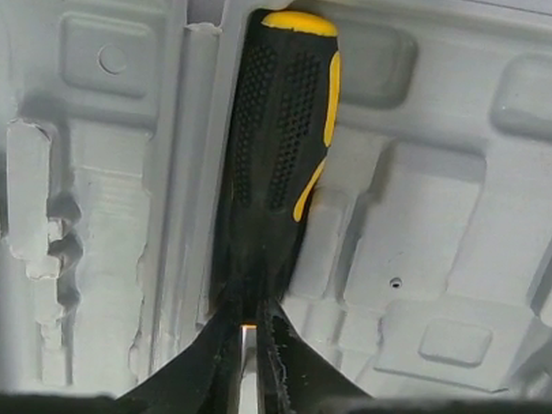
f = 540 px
Pick the farther one: the surface at x=361, y=347 or the surface at x=334, y=131.
Answer: the surface at x=361, y=347
Is it more than 0.3 metres from the camera to the surface at x=47, y=115?
Answer: no
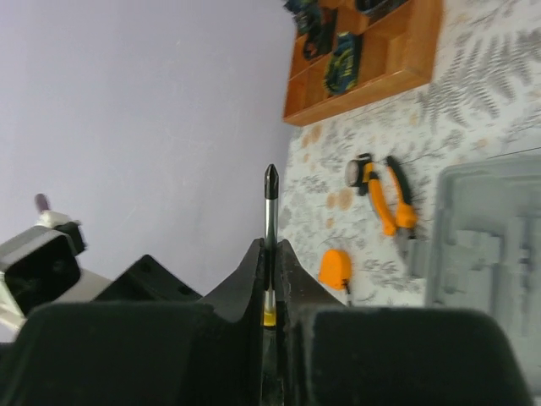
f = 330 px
Pick the farther one: the surface at x=413, y=332 or the surface at x=105, y=67.
Answer: the surface at x=105, y=67
Is it more than 0.6 metres from the camera to the surface at x=493, y=286?
Answer: no
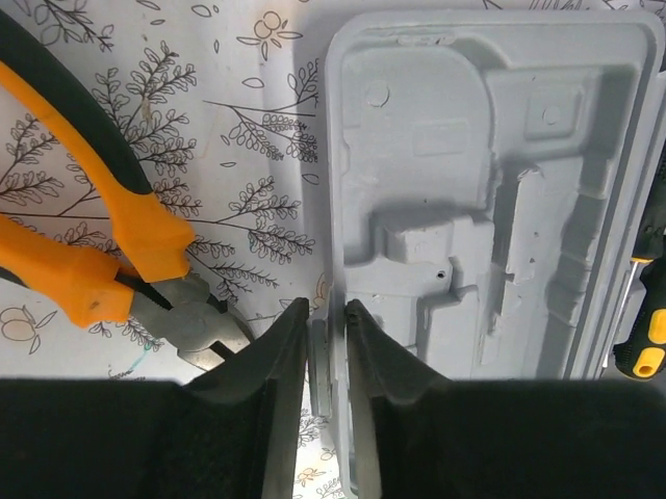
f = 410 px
Pick the farther one: the surface at x=424, y=359 or the surface at x=118, y=283.
Answer: the surface at x=424, y=359
Is it more than 0.06 metres from the camera to the surface at x=290, y=37?
Answer: yes
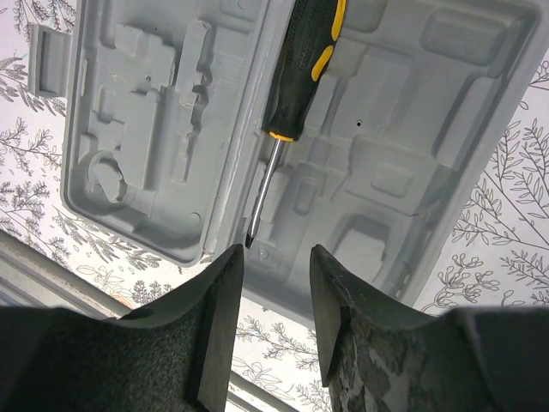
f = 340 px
Pick the farther one: the surface at x=371, y=304 or the surface at x=377, y=46.
Answer: the surface at x=377, y=46
Is it more than 0.1 metres from the camera to the surface at x=117, y=190?
Answer: yes
